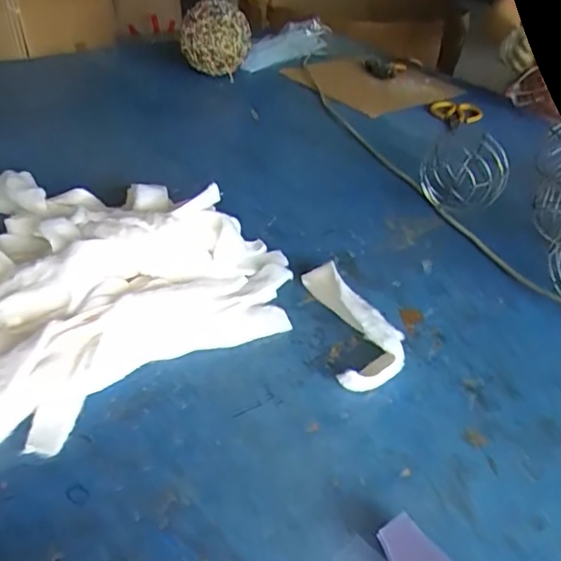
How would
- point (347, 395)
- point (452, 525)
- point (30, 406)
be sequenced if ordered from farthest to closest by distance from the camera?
point (347, 395) → point (30, 406) → point (452, 525)

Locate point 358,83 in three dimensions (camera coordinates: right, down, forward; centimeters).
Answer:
(20.3, -51.0, 144.8)

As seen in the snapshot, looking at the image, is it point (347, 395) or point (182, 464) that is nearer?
point (182, 464)

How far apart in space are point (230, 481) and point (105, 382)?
155 millimetres

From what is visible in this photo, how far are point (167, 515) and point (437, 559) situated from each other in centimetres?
19.7

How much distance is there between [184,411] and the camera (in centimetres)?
50.2

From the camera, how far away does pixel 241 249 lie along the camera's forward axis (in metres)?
0.673

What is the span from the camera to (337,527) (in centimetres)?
42.1

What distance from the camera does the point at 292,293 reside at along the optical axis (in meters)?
0.660

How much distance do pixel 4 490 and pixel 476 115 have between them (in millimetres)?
1161

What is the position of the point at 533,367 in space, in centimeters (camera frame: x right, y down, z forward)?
(26.2, 9.1, 58.1)

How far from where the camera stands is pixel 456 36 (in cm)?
215.0

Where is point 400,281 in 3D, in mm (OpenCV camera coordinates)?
(151, 2, 706)

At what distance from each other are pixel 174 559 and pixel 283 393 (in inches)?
7.20

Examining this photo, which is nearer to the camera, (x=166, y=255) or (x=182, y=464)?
(x=182, y=464)

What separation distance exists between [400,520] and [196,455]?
0.170m

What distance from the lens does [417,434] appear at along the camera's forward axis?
49.6 cm

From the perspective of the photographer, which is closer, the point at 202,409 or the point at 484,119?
the point at 202,409

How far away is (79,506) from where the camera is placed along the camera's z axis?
1.385ft

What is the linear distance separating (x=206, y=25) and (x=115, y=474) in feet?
3.728

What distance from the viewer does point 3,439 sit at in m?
0.458

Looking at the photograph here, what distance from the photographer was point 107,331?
0.529 metres

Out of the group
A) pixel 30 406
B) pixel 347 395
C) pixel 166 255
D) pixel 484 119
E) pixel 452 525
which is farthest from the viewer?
pixel 484 119
